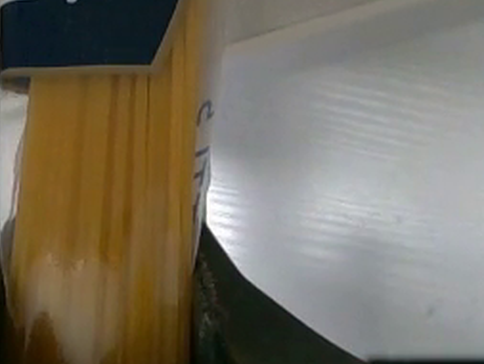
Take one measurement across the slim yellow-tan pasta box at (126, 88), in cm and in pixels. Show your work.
Real size ≈ 3.2 cm
Edge pixels: (1, 79), (209, 95)
Apparent size = √((209 - 1)² + (95 - 79)²) = 209 px
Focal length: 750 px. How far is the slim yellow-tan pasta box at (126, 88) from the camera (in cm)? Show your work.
Distance from the camera = focal length · real size / apparent size = 750 · 3.2 / 209 = 11.5 cm
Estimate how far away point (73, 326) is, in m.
0.102
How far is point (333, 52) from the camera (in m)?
0.313
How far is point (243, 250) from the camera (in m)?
0.308
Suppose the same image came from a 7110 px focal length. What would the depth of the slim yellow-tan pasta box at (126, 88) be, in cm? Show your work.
Distance from the camera = focal length · real size / apparent size = 7110 · 3.2 / 209 = 108.9 cm
